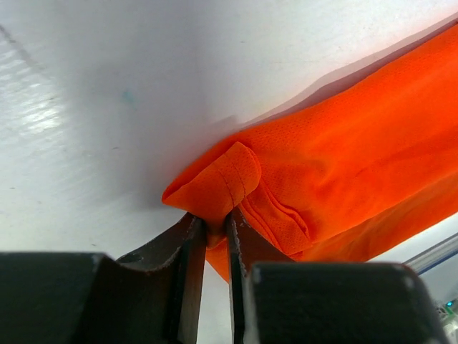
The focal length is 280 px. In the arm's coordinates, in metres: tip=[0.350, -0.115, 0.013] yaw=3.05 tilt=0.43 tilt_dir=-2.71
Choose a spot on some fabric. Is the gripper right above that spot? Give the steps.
Fabric: pixel (339, 179)
Where the gripper would land: (216, 207)
Error right in the picture ≈ 0.075 m
Error up in the picture ≈ 0.002 m
Picture right, in the arm's axes = (cos(yaw), sin(yaw)) = (cos(3.05), sin(3.05)) = (-0.996, 0.091)
Picture up, in the arm's axes = (-sin(yaw), cos(yaw)) = (-0.091, -0.996)
Move = error right · picture right + error up · picture up = 0.075 · (-0.996, 0.091) + 0.002 · (-0.091, -0.996) = (-0.075, 0.005) m
Goal = tip + move = (0.350, -0.115) + (-0.075, 0.005) = (0.275, -0.110) m
Length of the move = √((-0.075)² + 0.005²) = 0.075 m
Lined up (within 0.02 m)? 0.075 ≥ 0.02, so no
